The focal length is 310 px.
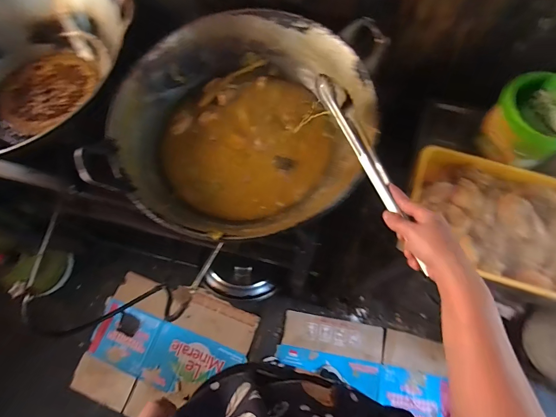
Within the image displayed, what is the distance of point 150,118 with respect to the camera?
72.8 centimetres

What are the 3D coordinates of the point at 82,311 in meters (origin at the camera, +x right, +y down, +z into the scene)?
(-0.888, 0.467, 1.418)

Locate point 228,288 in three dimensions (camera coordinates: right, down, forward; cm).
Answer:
(-19.9, 32.0, 125.8)

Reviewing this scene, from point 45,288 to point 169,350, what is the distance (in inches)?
23.63

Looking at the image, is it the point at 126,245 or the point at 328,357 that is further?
the point at 126,245

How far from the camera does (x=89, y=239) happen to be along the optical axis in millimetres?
1400

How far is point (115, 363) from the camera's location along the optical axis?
1.32 meters

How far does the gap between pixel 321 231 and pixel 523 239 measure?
867mm

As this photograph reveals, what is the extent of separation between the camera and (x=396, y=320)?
3.975 ft

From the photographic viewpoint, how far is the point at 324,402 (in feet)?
1.14

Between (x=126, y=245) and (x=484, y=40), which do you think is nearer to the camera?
(x=484, y=40)

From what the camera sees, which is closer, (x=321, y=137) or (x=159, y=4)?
(x=321, y=137)

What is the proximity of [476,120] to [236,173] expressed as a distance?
611mm

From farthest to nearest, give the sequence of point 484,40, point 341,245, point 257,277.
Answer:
1. point 341,245
2. point 257,277
3. point 484,40

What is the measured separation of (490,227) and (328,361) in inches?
34.38

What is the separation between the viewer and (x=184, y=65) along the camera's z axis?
0.76 m

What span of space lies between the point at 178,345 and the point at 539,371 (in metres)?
1.39

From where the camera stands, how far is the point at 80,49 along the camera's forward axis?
0.85 meters

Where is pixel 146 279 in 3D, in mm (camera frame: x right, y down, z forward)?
(-633, 340, 1508)

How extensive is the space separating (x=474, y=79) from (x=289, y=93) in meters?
0.44

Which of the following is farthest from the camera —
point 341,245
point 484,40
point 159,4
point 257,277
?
point 341,245

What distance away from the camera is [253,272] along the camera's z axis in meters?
1.24

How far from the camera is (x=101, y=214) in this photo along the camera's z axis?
2.965ft
